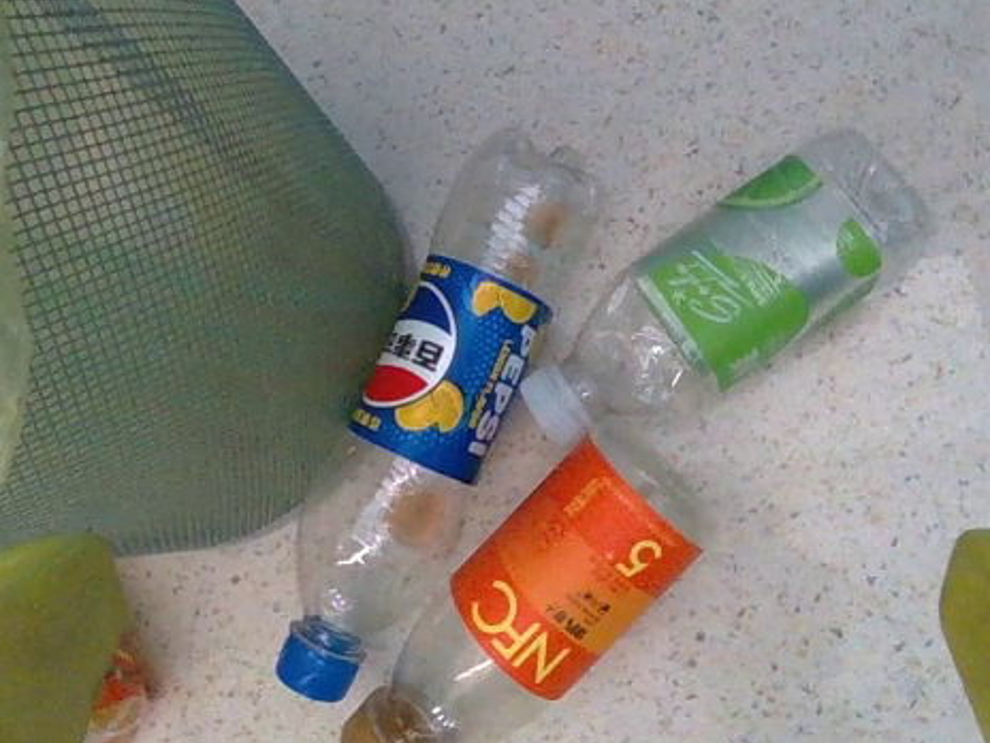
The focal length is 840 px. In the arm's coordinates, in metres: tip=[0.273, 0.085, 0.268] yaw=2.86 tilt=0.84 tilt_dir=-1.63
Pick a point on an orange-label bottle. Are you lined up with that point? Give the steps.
Orange-label bottle: at (585, 556)
Going straight down, the gripper lands at: (677, 572)
Offset right in the picture ≈ -0.029 m
Offset up in the picture ≈ 0.005 m
Picture right, in the arm's axes = (cos(yaw), sin(yaw)) = (cos(2.86), sin(2.86)) = (-0.961, 0.278)
Picture up, in the arm's axes = (-sin(yaw), cos(yaw)) = (-0.278, -0.961)
Move = offset right × picture right + offset up × picture up = -0.029 × (-0.961, 0.278) + 0.005 × (-0.278, -0.961) = (0.026, -0.013) m
New position = tip + move = (0.273, 0.085) + (0.026, -0.013) = (0.299, 0.072) m
Distance to move = √(0.026² + (-0.013)²) = 0.029 m
Lined up (within 0.02 m)? 0.029 ≥ 0.02, so no
